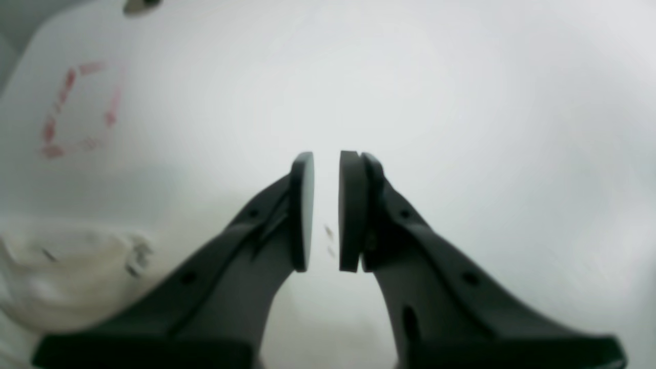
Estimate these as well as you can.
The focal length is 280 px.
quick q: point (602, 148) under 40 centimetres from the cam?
Yes.
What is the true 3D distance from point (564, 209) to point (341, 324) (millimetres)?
Around 183 millimetres.
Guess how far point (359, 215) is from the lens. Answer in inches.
3.5 inches from the camera.
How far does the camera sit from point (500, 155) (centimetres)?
Estimated at 23.3 centimetres.
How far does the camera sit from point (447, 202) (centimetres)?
Roughly 21.8 centimetres from the viewpoint.
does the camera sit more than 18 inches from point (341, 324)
No.
